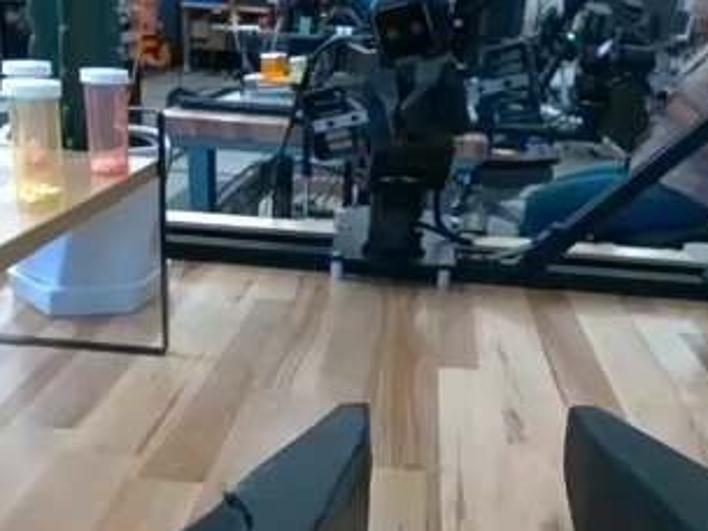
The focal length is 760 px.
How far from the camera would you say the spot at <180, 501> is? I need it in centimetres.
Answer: The spot at <180, 501> sits about 40.3 cm away.
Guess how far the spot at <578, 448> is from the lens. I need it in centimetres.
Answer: That's 9.5 cm.
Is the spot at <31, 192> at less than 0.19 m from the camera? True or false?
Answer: False
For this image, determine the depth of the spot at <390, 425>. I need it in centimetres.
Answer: 48.9 cm or so.
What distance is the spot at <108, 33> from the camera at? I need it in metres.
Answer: Roughly 0.596 m.
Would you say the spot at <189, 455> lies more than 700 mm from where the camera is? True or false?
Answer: False
